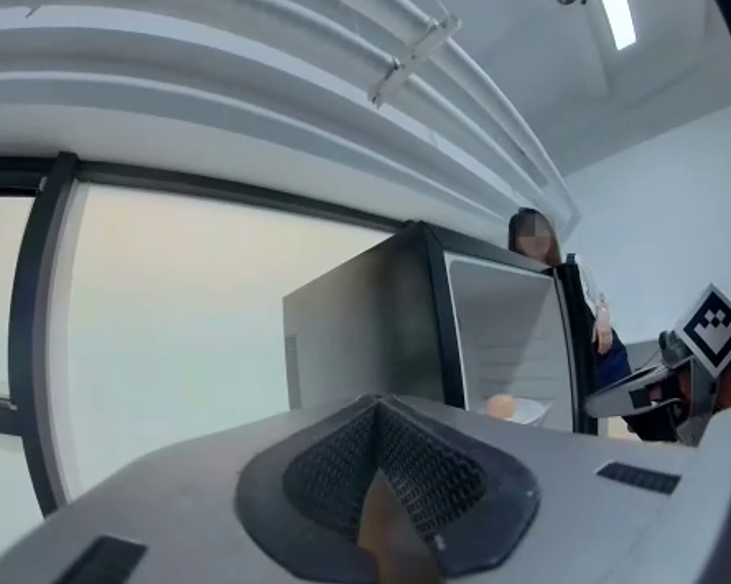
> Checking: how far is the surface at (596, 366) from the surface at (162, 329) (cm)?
Around 116.4 centimetres.
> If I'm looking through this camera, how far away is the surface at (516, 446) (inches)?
2.5 inches from the camera.
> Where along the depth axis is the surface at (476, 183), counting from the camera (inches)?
Somewhere near 56.3 inches.
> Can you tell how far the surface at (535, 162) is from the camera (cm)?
Its depth is about 119.9 centimetres.
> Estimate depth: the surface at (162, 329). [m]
I'd say 0.699 metres.
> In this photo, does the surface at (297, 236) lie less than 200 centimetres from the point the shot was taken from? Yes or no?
Yes
